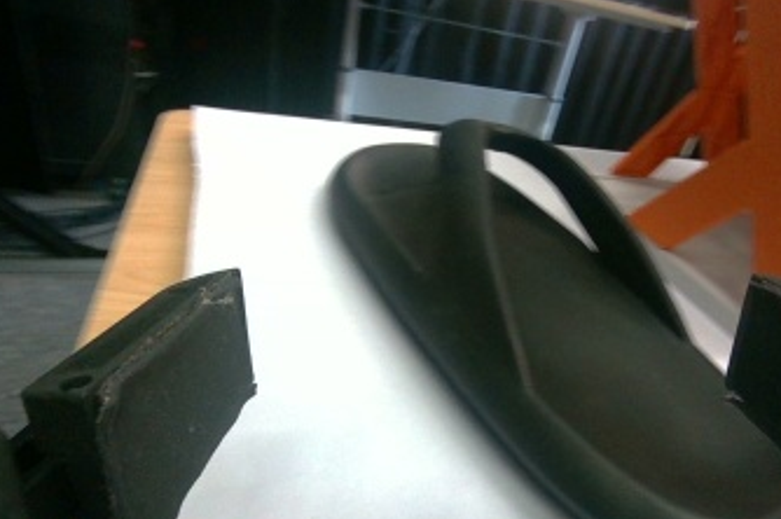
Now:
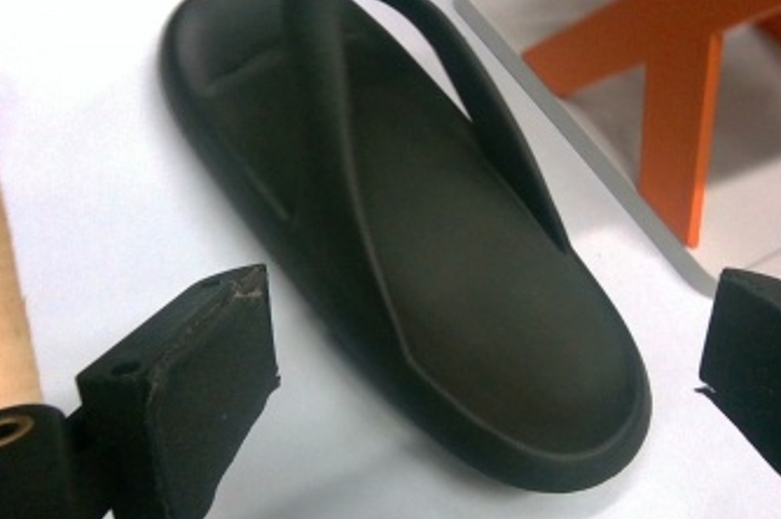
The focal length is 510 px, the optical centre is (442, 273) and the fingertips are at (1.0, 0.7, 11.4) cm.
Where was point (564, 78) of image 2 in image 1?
[670, 231]
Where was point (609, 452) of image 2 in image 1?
out of view
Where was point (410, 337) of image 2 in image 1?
[531, 371]
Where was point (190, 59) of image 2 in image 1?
[357, 180]
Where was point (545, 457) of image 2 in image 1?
[679, 515]
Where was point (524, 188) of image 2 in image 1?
[643, 289]
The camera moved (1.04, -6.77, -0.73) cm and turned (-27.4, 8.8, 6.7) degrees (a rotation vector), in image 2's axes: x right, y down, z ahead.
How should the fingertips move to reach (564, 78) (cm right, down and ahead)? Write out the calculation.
Same point in image 1: (670, 231)
Lens distortion: small
Corrected for the turn = (670, 231) rotated by (27.4, -8.8, -6.7) degrees = (590, -63)
Disparity in y = -63 - 78 = -141 px
Pixels from centre = -63 - 273 = -336 px
Depth = (focal length * move down - pixels from centre * move ahead) / disparity = (510 * (-6.77) - (-336) * (-0.73)) / (-141) = (-3452.7 - 245.28) / (-141) = -3697.98 / (-141) = 26.2 cm
Right of the camera = (x - centre x) * depth / focal length = (564 - 442) * 26.2 / 510 = 6.3 cm
Down from the camera = (y - centre y) * depth / focal length = (78 - 273) * 26.2 / 510 = -10.0 cm
Offset = (right, down, depth) - fingertips = (6.3, -10.0, 26.2) - (1.0, 0.7, 11.4) = (5.3, -10.7, 14.8) cm
Is that point where the fingertips would close? no
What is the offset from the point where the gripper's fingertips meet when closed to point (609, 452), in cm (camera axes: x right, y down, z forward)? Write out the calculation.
Same point in image 1: out of view, so can't triangulate
Depth: about 15.9 cm
Right of the camera = (x - centre x) * depth / focal length = (609 - 442) * 15.9 / 510 = 5.2 cm
Down from the camera = (y - centre y) * depth / focal length = (452 - 273) * 15.9 / 510 = 5.6 cm
Offset = (right, down, depth) - fingertips = (5.2, 5.6, 15.9) - (1.0, 0.7, 11.4) = (4.2, 4.9, 4.5) cm
Is that point where the fingertips would close? no
